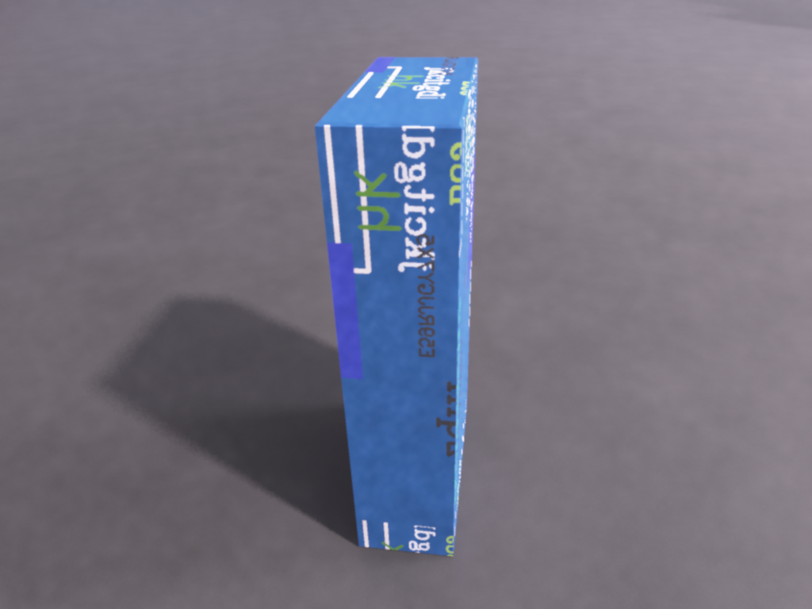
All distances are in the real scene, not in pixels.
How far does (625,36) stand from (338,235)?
4.287 ft

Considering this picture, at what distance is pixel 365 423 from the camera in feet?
0.721

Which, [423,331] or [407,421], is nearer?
[423,331]

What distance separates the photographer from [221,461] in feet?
0.987

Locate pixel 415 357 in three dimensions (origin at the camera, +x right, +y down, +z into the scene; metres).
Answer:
(0.003, 0.017, 0.201)

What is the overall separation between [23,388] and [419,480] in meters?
0.255

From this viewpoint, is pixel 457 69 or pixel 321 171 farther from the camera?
pixel 457 69

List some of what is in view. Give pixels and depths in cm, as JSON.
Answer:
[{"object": "box", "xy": [403, 289], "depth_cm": 18.8}]

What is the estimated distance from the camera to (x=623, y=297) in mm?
418

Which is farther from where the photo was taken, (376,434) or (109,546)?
(109,546)

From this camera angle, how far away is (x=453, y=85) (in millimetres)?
197

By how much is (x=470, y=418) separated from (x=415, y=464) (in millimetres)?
100

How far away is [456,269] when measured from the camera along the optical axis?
18.2 cm

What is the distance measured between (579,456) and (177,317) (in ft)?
0.886

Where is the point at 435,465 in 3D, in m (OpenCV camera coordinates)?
(0.011, 0.059, 0.226)

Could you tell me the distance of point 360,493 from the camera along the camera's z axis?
240 mm

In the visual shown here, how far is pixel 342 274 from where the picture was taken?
18.8cm

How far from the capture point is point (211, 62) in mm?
1168
